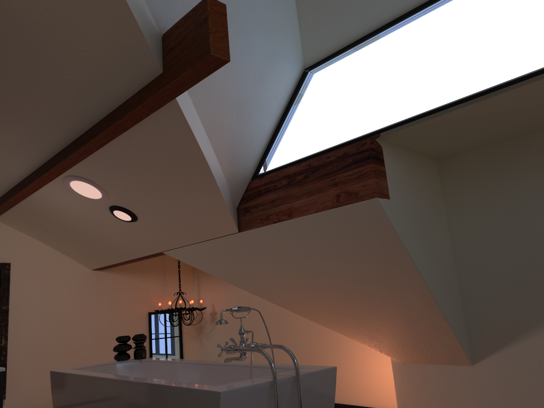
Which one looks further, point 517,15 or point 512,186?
point 512,186

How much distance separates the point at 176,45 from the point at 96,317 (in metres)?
3.87

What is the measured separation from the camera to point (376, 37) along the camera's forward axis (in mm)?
2780

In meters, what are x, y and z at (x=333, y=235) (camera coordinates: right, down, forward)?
(0.39, 0.08, 2.95)

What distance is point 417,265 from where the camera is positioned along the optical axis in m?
2.74

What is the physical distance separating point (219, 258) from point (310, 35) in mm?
1812

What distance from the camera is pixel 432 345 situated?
304cm

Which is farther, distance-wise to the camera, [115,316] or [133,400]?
[115,316]

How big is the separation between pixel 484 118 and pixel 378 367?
2.40 meters

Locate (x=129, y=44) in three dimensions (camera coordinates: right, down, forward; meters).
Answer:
(-0.65, -0.81, 2.14)

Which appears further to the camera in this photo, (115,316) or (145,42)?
(115,316)

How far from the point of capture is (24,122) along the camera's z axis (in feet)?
9.62

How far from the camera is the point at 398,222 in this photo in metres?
2.70

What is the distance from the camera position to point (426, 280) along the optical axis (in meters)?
2.78

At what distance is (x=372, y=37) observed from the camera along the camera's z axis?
109 inches

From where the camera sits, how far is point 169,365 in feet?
12.0

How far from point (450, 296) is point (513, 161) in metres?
0.91

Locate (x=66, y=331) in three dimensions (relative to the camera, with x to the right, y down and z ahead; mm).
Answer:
(-2170, 1146, 4975)

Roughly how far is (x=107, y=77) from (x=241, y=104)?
2.79 ft

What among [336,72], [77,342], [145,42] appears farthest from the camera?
[77,342]

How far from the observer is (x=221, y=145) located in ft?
9.86

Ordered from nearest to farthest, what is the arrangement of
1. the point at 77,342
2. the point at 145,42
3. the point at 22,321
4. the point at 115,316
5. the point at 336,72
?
the point at 145,42
the point at 336,72
the point at 22,321
the point at 77,342
the point at 115,316

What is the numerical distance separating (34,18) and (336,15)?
161 centimetres
